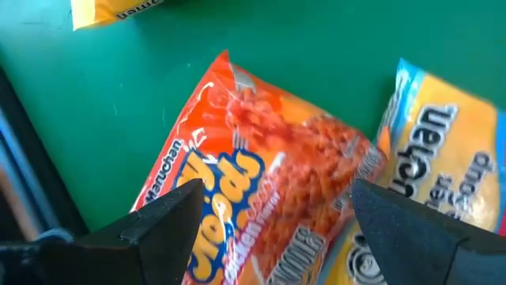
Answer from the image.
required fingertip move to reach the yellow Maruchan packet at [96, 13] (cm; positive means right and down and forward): [-11, -8, +8]
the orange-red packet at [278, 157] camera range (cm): 13
